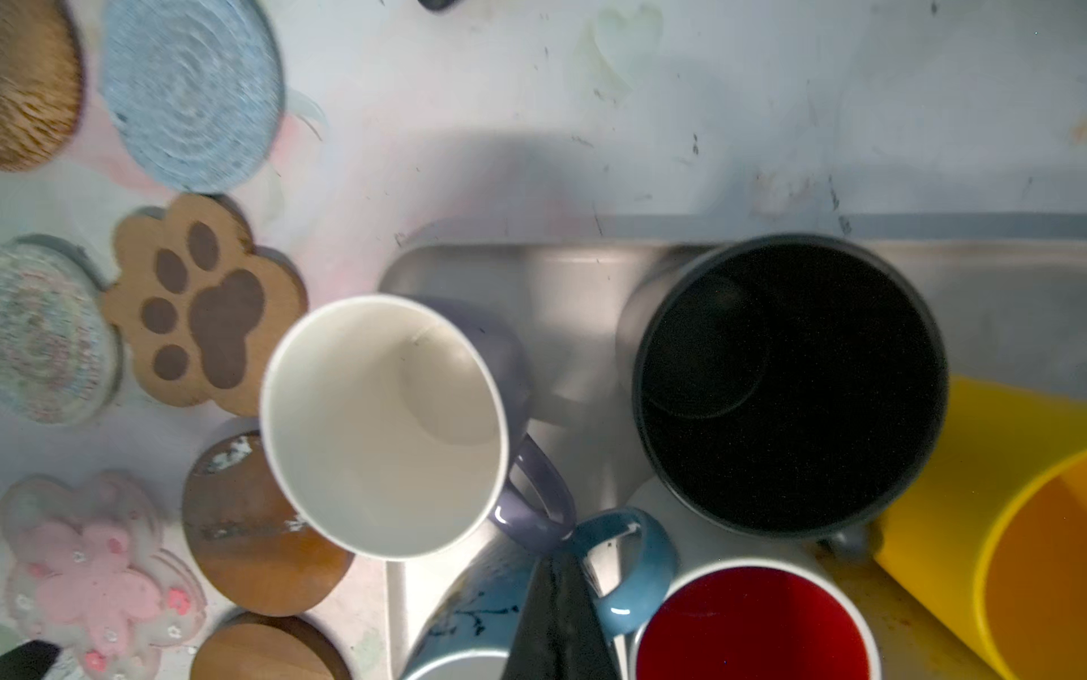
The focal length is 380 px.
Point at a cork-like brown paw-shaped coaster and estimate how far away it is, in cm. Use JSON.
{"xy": [201, 303], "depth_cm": 22.5}
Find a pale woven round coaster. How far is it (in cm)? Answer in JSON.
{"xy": [190, 64], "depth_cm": 20.8}
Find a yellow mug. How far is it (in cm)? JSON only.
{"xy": [983, 530], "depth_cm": 10.3}
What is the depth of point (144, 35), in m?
0.21
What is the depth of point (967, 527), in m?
0.11
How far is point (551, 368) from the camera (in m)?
0.21
